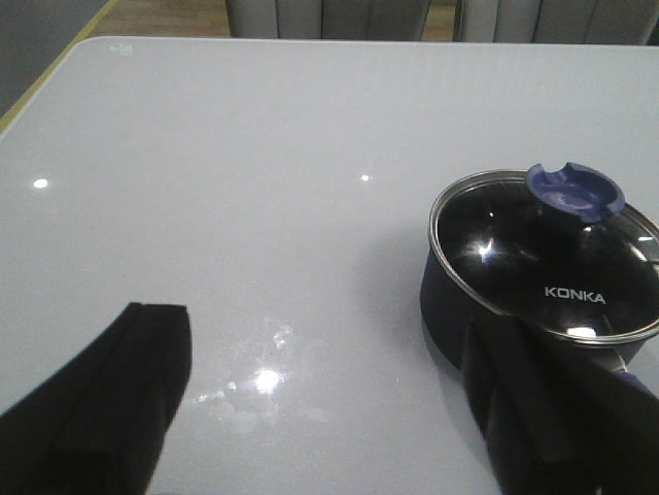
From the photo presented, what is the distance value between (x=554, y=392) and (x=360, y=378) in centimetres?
30.8

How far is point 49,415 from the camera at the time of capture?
0.238ft

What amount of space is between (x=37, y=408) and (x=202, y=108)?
627 mm

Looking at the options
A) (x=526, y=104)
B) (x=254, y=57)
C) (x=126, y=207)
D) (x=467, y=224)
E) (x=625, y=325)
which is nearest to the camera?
(x=625, y=325)

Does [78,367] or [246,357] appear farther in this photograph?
[246,357]

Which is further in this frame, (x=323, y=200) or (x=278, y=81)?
(x=278, y=81)

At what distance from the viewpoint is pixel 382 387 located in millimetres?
373

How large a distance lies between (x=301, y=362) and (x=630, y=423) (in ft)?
1.092

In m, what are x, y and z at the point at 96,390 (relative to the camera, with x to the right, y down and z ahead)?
(-0.036, 0.025, 0.078)

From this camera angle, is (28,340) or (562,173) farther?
(28,340)

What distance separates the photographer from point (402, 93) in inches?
28.19

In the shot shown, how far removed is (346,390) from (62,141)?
0.449 meters

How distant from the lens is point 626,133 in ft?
2.155

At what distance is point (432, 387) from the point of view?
37.4 centimetres

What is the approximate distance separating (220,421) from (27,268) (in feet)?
0.766

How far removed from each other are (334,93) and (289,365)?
0.439 meters

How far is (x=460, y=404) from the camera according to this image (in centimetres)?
36.4

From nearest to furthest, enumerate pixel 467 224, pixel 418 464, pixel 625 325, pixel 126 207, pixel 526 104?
pixel 625 325 → pixel 418 464 → pixel 467 224 → pixel 126 207 → pixel 526 104

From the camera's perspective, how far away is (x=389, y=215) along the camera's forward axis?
51.6 cm

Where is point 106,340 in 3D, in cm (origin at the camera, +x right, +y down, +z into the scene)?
(-4.0, 2.1, 9.0)

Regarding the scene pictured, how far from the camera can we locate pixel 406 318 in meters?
0.419

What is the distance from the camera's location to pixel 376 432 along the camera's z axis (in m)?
0.348

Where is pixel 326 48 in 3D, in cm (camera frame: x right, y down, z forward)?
(-0.6, -28.5, 82.3)
